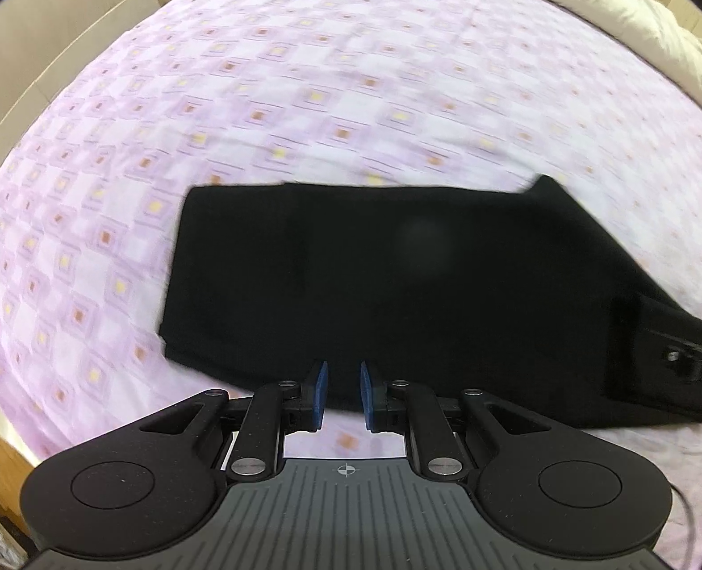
Operator: What's the z-distance of the black pants at pixel <393, 285> from the camera? (Unit: cm) Tell me briefly.
Robot: 22.7 cm from the camera.
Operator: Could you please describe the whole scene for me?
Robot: A black garment, which looks like folded pants, lies on a light sheet patterned with small lilac squares that have yellow and orange centres. A dark gripper with two blue-tipped fingers reaches in from the bottom of the view. A cream-coloured edge is visible at the top right, and a beige surface at the top left.
Operator: is pixel <192, 126> closer than 40 cm to the camera
Robot: yes
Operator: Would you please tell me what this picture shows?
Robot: It shows a robot gripper in front of a piece of folded black clothing spread out on a patterned lilac and white sheet.
Operator: At what distance from the camera does the lilac checked bedsheet at pixel <259, 106> appear? (Unit: cm) Tell me briefly.
Robot: Estimated at 29.6 cm.
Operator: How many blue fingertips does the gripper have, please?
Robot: The gripper has two blue fingertips.
